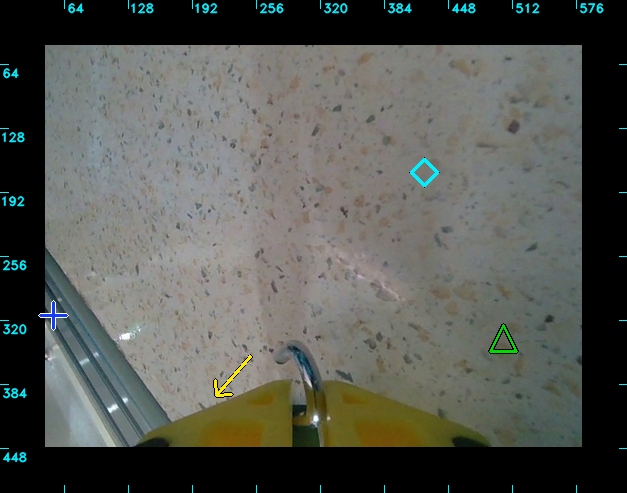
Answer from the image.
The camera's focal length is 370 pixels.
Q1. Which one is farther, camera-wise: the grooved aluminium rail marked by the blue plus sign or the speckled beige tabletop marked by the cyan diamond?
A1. grooved aluminium rail

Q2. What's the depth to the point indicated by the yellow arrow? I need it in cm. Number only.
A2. 14.7

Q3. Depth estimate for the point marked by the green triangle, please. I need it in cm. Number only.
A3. 7.4

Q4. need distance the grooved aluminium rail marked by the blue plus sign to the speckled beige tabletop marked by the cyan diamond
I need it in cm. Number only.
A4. 33.6

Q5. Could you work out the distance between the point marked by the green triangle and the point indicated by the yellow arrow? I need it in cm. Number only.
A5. 11.4

